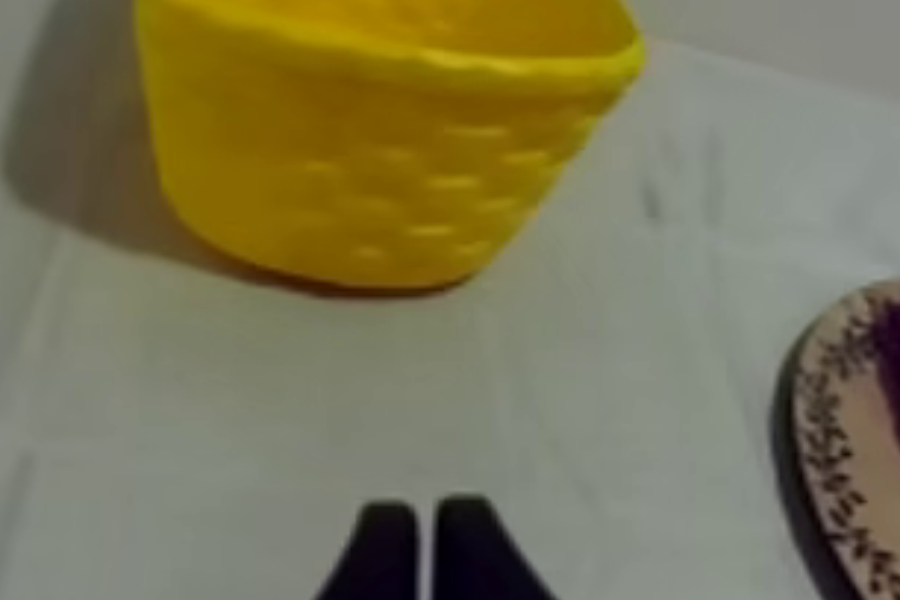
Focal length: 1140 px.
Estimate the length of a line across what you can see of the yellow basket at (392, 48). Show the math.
Real size ≈ 16.7 cm
Edge pixels: (137, 4), (596, 118)
Apparent size = √((596 − 137)² + (118 − 4)²) = 473 px
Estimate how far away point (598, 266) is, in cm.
49.5
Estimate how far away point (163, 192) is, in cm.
46.1
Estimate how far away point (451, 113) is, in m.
0.38
